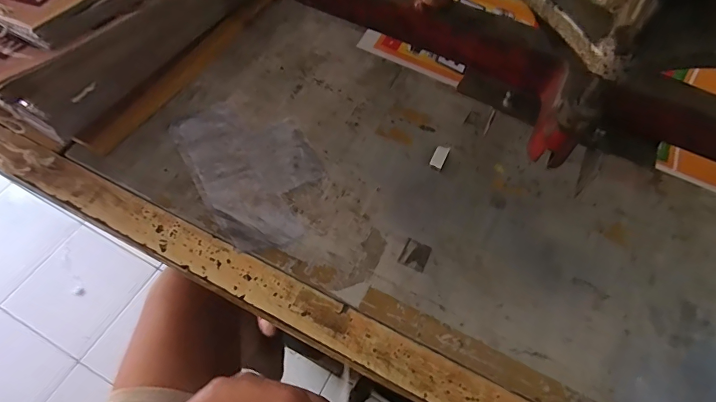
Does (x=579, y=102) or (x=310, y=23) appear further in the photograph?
(x=310, y=23)

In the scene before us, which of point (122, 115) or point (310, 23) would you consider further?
point (310, 23)

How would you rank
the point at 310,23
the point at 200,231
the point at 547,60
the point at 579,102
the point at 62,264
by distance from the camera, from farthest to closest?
the point at 62,264, the point at 310,23, the point at 200,231, the point at 547,60, the point at 579,102

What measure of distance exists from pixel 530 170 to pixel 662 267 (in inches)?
5.47

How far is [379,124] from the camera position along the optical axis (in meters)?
0.425

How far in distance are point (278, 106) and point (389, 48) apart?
0.154 m

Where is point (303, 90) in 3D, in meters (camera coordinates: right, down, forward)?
(-0.058, -0.118, 0.442)

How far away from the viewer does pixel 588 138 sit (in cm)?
32.3

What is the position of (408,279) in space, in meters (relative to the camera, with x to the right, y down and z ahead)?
(0.041, 0.065, 0.342)

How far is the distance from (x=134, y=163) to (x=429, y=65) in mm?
326

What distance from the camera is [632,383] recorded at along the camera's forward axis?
1.008 feet

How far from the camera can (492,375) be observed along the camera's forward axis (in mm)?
309

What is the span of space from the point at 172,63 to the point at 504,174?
0.357m

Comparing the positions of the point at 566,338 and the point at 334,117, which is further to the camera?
the point at 334,117

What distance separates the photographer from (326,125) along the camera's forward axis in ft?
1.379

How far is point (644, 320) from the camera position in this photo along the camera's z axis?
1.094 feet

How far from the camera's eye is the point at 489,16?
30.5 cm

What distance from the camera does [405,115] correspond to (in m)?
0.434

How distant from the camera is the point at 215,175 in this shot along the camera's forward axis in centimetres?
37.7

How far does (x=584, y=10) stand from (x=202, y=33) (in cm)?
37.7

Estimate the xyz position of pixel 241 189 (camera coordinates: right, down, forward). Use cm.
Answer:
(-10.4, -1.0, 36.9)

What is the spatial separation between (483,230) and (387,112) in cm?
15.8

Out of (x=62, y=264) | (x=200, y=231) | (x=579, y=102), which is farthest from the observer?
(x=62, y=264)
